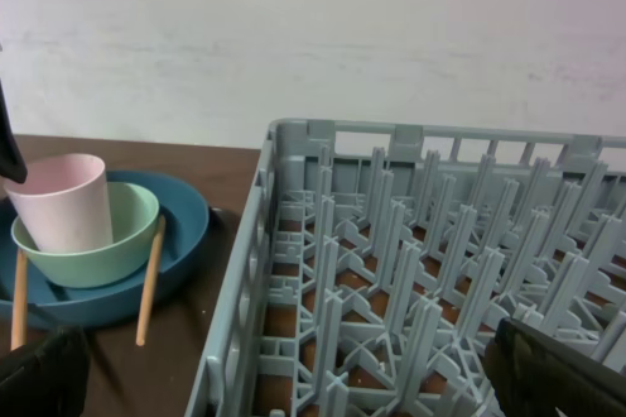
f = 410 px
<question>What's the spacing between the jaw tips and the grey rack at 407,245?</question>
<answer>Around 19.0cm</answer>
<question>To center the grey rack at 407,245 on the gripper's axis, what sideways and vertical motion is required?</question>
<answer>Right: 8.1cm, down: 6.2cm</answer>
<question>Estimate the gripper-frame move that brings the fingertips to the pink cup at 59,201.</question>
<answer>Left: 16.3cm, down: 4.9cm, forward: 19.9cm</answer>
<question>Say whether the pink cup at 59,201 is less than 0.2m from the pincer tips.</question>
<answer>No</answer>
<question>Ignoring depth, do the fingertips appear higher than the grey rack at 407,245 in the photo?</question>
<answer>No</answer>
